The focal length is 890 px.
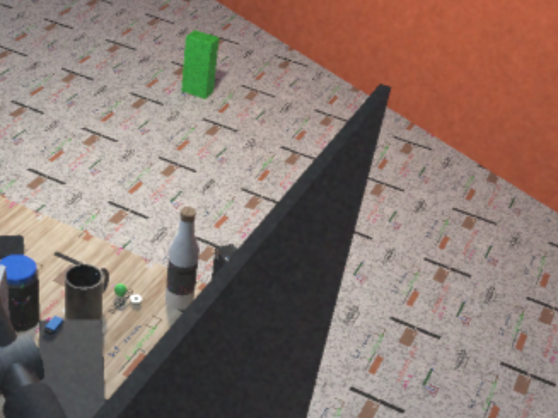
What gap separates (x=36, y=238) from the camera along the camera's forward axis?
1.914m

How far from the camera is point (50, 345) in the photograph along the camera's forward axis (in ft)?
5.117

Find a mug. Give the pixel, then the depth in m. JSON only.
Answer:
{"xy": [84, 299], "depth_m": 1.669}

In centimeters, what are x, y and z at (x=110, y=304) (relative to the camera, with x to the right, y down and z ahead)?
(-34.4, 19.5, 177.9)

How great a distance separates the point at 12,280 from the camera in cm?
159.5

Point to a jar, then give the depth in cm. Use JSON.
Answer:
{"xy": [23, 292], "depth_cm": 161.4}

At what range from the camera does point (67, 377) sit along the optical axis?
1.505 meters

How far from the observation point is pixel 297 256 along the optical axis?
1.312 m

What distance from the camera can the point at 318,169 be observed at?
1257 mm

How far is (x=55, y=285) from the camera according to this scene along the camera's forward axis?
1.800 metres

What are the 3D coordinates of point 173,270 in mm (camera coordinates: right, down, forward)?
(-209, 121, 1742)

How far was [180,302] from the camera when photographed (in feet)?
5.859
